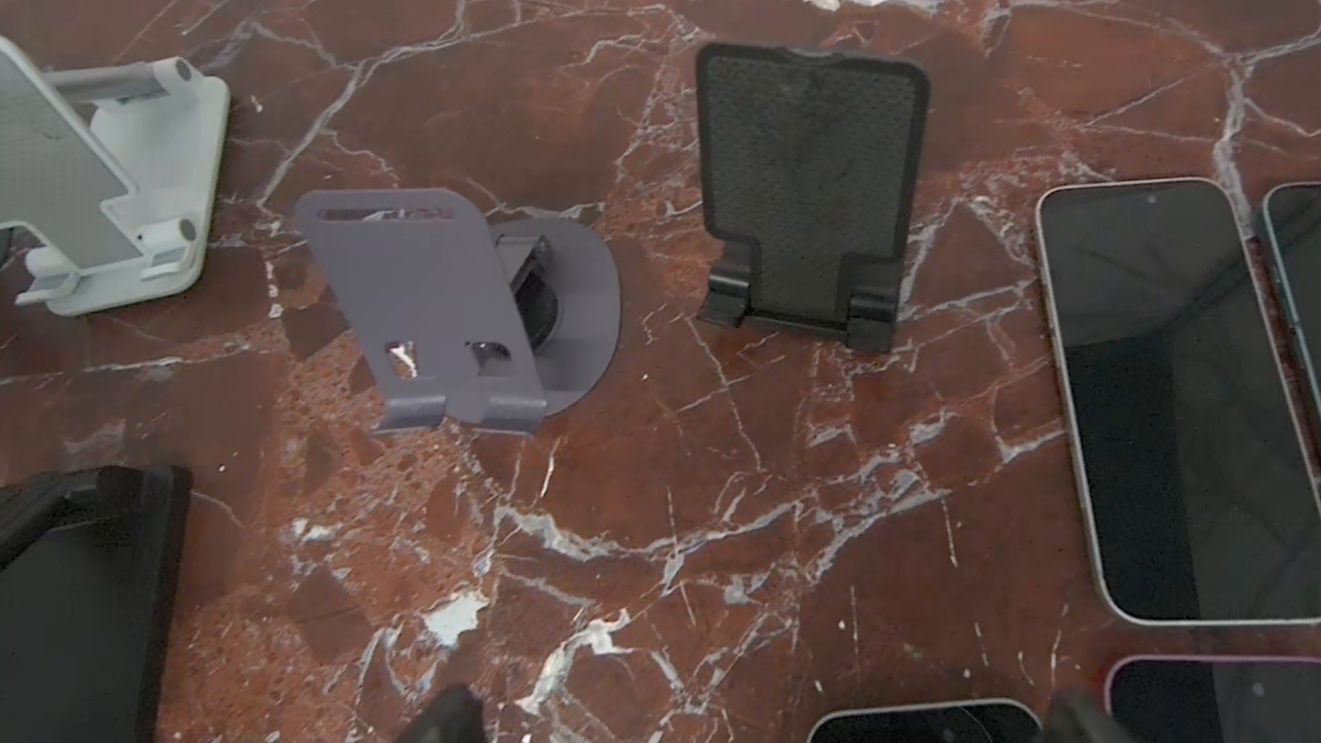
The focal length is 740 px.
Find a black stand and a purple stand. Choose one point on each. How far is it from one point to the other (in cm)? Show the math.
Black stand: pixel (811, 182), depth ~ 23.2 cm
Purple stand: pixel (432, 308), depth ~ 23.4 cm
Gap across the image ~ 12.4 cm
Depth gap = 23.4 - 23.2 = 0.2 cm
Total distance = sqrt(gap across the image**2 + depth gap**2) = sqrt(12.4**2 + 0.2**2) = 12.4 cm
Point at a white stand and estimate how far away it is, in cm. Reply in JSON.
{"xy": [24, 160], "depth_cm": 27.8}
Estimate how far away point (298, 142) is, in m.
0.348
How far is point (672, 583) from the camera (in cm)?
25.2
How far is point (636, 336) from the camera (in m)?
0.290
